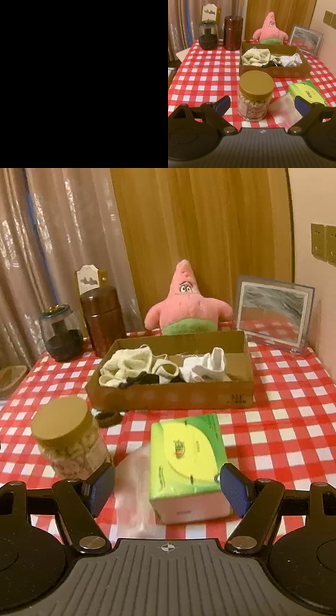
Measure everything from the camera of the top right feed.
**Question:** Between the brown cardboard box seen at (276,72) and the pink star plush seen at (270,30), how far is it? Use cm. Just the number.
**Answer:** 29.8

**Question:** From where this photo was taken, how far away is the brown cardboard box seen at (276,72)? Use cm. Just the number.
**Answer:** 49.2

